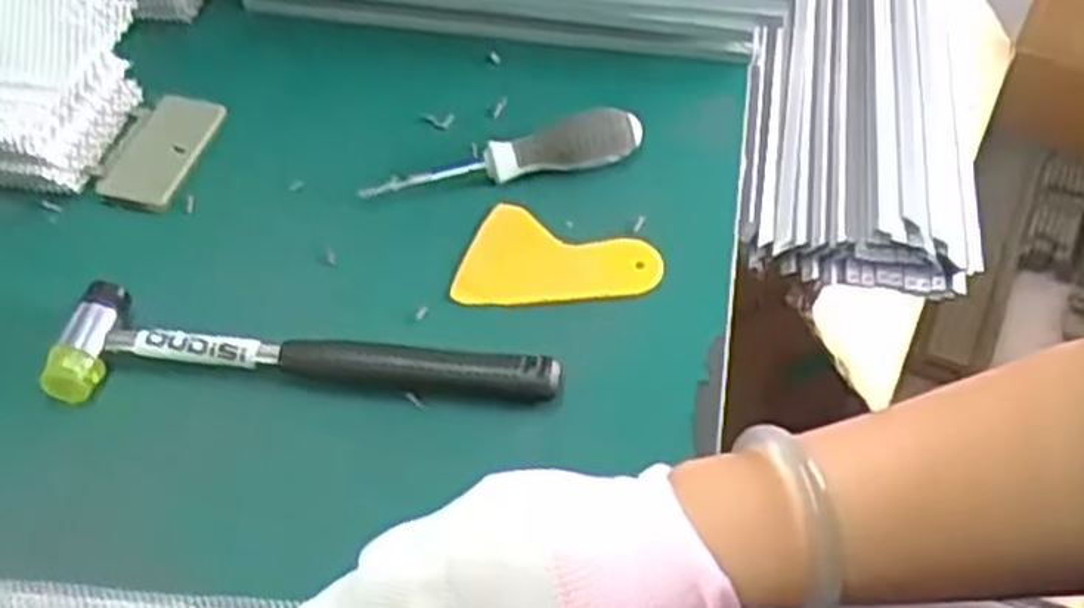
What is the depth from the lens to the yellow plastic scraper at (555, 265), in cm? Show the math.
Edge pixels: (458, 262), (665, 262)
True span across the view ≈ 10.9 cm
Span in pixels = 665 - 458 = 207 px
Focal length ≈ 1060 px
Distance = focal length · true span / span in pixels = 1060 · 10.9 / 207 = 55.8 cm
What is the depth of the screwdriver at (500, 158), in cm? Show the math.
Edge pixels: (359, 197), (643, 126)
True span across the view ≈ 16.3 cm
Span in pixels = √((643 - 359)² + (197 - 126)²) = 293 px
Distance = focal length · true span / span in pixels = 1060 · 16.3 / 293 = 59.0 cm
